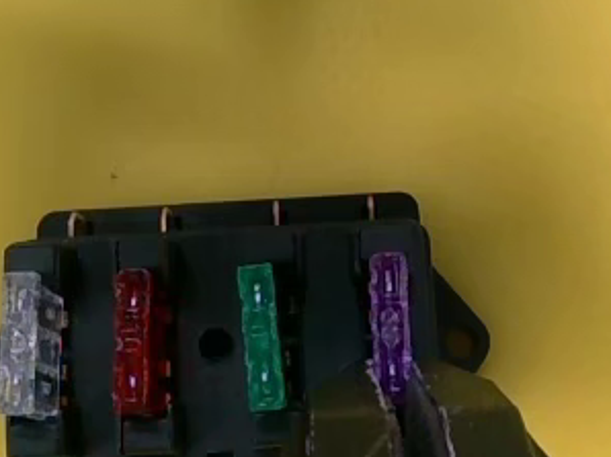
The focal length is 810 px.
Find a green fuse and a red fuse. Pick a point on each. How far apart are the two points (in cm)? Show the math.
Green fuse: at (259, 337), depth ≈ 11.1 cm
Red fuse: at (140, 343), depth ≈ 10.9 cm
Difference in the image plane ≈ 1.6 cm
Depth difference = 11.1 - 10.9 = 0.2 cm
Distance = √(difference in the image plane² + depth difference²) = √(1.6² + 0.2²) = 1.6 cm
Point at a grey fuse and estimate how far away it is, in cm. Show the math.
Position in the image: (27, 345)
Opposite edges: (25, 416), (34, 273)
Size in pixels = √((34 - 25)² + (416 - 273)²) = 143 px
True size ≈ 1.9 cm
Depth = focal length · true size / size in pixels = 810 · 1.9 / 143 = 10.8 cm
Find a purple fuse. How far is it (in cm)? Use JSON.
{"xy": [386, 310], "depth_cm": 10.4}
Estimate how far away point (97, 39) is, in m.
0.143
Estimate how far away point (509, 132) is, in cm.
13.4
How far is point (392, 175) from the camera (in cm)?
13.5
